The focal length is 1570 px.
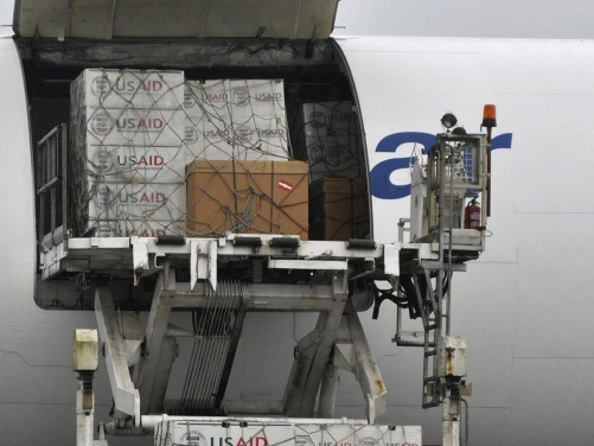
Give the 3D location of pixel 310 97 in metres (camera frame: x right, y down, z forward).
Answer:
(0.12, -1.19, 15.14)

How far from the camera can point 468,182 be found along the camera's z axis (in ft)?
41.7

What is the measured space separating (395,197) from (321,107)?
4.25ft

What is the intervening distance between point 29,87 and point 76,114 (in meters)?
1.02

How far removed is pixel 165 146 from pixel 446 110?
273cm

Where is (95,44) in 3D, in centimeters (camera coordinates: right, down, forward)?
(-185, -164, 1447)

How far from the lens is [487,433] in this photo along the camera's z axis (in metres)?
14.3

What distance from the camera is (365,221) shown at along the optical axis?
45.5ft

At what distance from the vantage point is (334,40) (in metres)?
14.8

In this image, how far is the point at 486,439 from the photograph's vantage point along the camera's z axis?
14293mm

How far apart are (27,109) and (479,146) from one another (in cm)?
400

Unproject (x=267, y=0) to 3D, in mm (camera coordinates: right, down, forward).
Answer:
(-274, -1999, 14353)

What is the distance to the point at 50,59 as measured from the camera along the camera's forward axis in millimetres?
14338

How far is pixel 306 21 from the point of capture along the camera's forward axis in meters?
14.6

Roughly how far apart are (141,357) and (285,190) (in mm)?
1813

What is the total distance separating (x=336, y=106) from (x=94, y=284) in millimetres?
2948

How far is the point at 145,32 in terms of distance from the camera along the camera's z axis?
571 inches

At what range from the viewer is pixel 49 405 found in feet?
44.3
